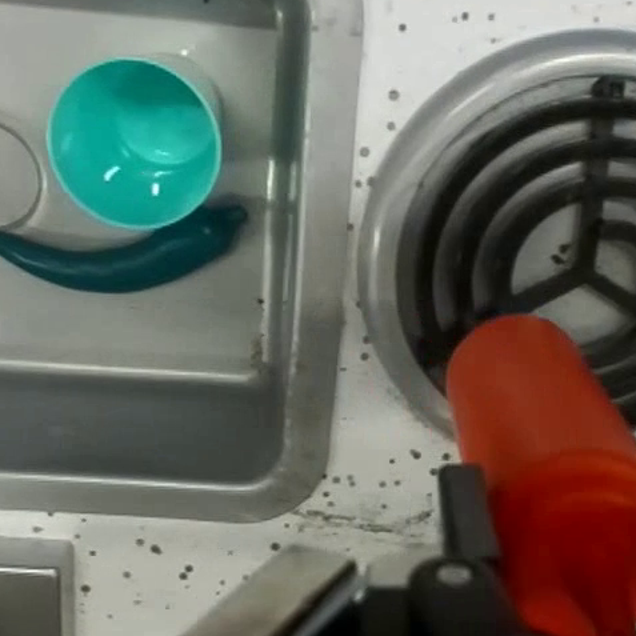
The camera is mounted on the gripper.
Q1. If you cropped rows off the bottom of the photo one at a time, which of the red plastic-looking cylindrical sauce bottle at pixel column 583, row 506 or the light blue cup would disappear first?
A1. The red plastic-looking cylindrical sauce bottle.

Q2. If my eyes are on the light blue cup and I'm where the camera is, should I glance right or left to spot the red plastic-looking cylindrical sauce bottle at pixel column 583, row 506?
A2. Right.

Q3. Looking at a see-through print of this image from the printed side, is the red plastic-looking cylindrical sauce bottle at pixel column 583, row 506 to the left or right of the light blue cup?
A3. Right.

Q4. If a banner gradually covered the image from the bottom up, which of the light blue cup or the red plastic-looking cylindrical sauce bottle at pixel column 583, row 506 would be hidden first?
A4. The red plastic-looking cylindrical sauce bottle.

